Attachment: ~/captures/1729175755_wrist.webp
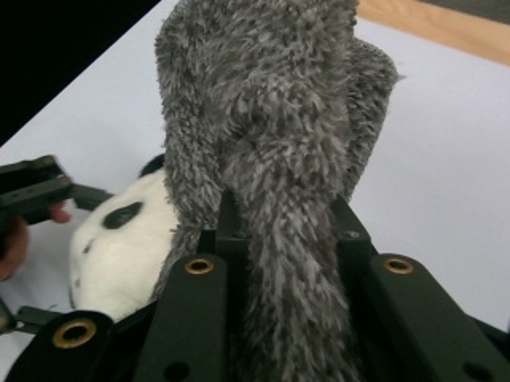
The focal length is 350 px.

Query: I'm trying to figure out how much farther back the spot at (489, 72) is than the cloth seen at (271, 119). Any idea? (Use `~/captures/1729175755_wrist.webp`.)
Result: About 21.4 centimetres
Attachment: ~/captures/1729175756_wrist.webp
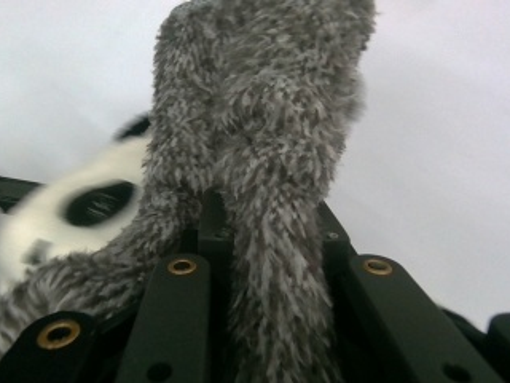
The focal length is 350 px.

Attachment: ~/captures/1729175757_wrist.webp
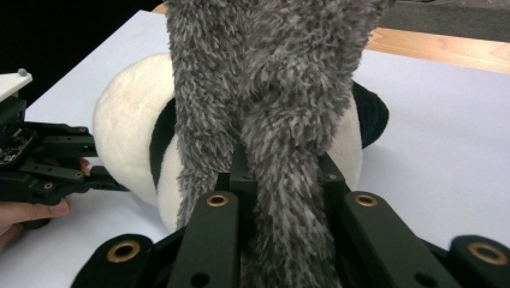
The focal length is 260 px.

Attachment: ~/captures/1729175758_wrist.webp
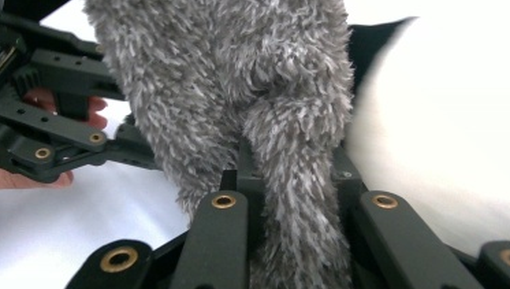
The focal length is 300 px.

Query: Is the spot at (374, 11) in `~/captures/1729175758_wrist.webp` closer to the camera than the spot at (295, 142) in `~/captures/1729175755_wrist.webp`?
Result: No
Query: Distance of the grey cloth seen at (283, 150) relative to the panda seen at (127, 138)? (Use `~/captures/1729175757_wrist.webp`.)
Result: About 13.1 centimetres
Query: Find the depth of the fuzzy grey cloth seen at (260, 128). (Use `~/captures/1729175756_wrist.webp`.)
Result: About 9.1 centimetres
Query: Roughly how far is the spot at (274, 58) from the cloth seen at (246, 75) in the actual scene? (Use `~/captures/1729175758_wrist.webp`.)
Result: About 1.0 centimetres
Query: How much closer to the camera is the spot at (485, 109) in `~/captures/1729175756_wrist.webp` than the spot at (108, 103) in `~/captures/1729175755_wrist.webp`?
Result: 19.7 centimetres
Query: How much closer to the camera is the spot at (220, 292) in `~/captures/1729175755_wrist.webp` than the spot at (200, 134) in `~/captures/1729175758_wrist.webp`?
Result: 3.2 centimetres
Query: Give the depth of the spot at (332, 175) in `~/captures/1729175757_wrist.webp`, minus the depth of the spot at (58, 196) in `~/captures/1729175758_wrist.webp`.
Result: -16.8 centimetres
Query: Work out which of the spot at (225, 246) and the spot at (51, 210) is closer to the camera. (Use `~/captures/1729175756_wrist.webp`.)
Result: The spot at (225, 246)
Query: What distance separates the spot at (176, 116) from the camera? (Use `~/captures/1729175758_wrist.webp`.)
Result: About 9.7 centimetres
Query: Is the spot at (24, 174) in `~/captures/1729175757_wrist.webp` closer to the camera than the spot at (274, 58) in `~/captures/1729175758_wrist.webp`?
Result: No
